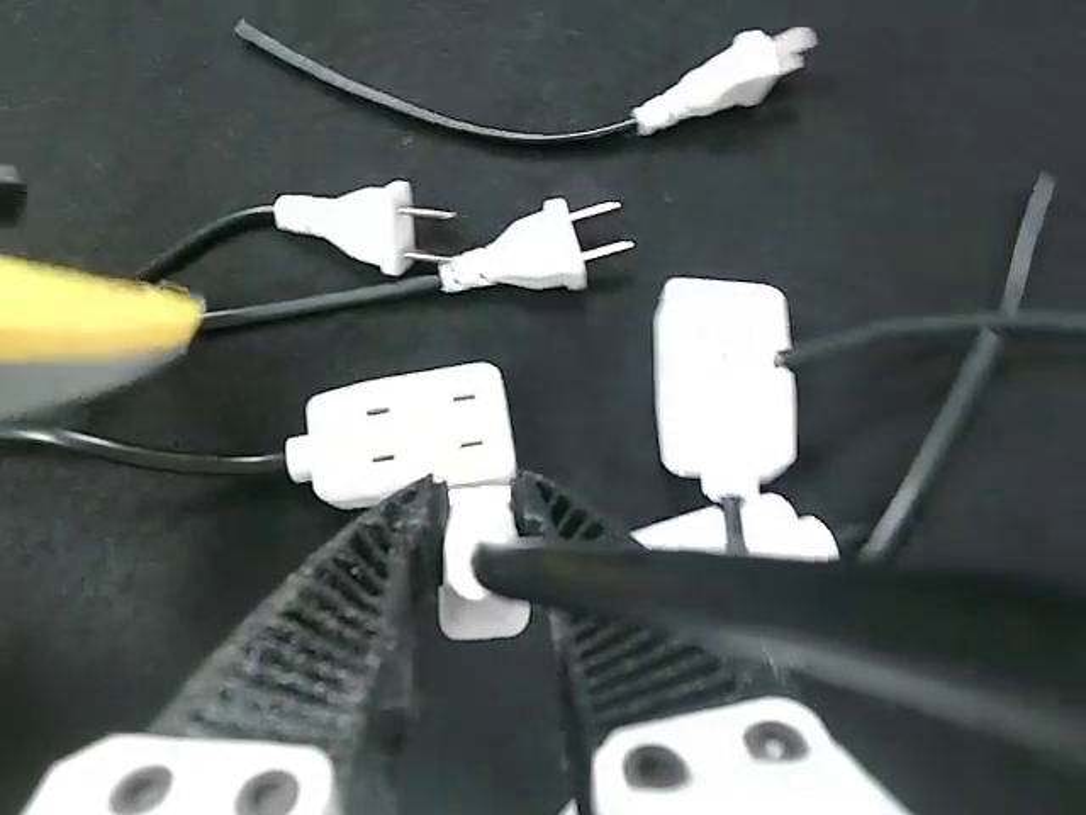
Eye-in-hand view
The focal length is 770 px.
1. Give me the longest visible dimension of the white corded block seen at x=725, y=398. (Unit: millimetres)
It's about 55 mm long.
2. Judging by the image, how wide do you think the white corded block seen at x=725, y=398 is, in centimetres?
Approximately 3 cm.
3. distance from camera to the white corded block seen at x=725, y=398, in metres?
Approximately 0.19 m.
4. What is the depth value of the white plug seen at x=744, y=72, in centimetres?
Approximately 22 cm.
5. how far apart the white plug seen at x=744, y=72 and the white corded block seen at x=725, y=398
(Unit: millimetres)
Around 99 mm.
